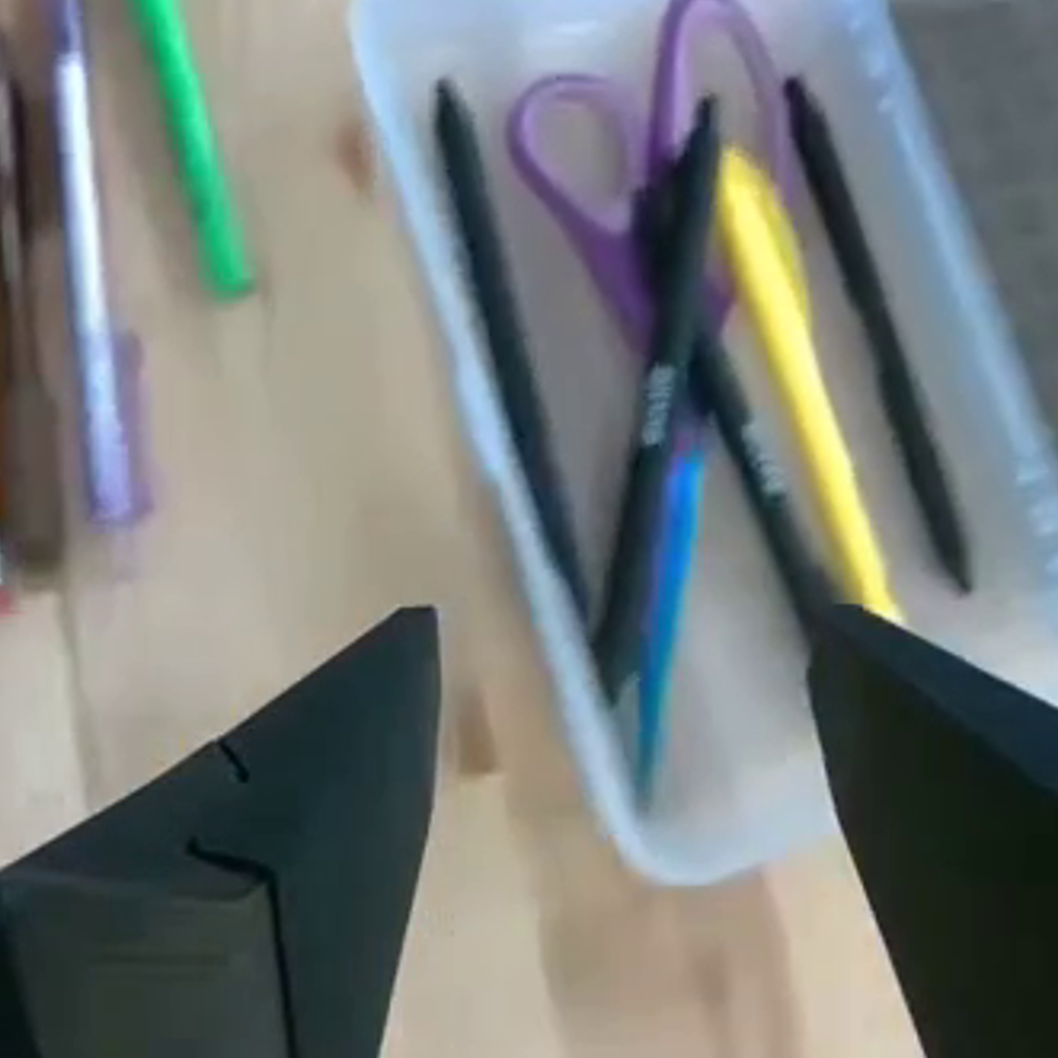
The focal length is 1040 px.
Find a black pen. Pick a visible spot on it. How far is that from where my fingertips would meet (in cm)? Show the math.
Where the fingertips would meet: at (655, 666), depth: about 10.9 cm
Black pen: at (807, 123), depth: about 27.7 cm
Ahead = object depth - fingertip depth = 27.7 - 10.9 = 16.8 cm
Right of the fingertips: about 5.7 cm
Down from the fingertips: about -11.6 cm
Total distance = sqrt(ahead^2 + right^2 + down^2) = sqrt(16.8^2 + 5.7^2 + (-11.6)^2) = 21.2 cm
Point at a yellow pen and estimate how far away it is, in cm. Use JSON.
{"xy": [759, 238], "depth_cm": 25.8}
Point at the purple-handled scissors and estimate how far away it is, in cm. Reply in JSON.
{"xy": [596, 218], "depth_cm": 25.9}
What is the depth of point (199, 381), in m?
0.24
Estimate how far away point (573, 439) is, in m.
0.26
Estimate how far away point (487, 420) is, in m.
0.25
